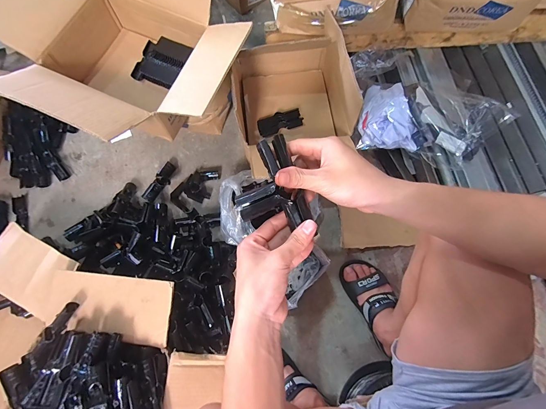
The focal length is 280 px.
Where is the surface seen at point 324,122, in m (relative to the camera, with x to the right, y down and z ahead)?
(0.157, -0.250, 0.850)

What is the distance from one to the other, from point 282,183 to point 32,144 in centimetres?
89.8

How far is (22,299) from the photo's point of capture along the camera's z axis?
0.618 m

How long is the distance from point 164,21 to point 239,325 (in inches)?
31.21

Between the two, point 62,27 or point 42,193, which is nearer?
point 62,27

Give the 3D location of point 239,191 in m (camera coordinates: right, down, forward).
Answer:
(-0.083, -0.032, 0.693)

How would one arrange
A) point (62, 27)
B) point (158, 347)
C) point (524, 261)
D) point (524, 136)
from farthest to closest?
1. point (524, 136)
2. point (62, 27)
3. point (158, 347)
4. point (524, 261)

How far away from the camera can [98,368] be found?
1.683 ft

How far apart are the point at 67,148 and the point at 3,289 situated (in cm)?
45.1

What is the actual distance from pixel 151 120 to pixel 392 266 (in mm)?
728

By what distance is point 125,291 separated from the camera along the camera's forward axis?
59.9cm

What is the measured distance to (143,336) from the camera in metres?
0.592

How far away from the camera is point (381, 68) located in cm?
82.9

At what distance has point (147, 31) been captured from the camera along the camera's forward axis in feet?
2.582

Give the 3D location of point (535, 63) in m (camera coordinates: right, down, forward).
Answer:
(0.811, -0.438, 0.870)

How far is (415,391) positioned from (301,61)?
88.5 centimetres

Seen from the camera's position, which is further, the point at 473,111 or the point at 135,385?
the point at 473,111

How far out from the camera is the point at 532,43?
864 mm

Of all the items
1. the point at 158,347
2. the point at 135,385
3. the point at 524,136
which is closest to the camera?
the point at 135,385

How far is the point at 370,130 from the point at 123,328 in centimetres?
78.1

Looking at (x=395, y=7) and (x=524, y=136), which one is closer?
(x=395, y=7)

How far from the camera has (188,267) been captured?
68.0cm

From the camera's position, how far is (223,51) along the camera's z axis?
619 mm
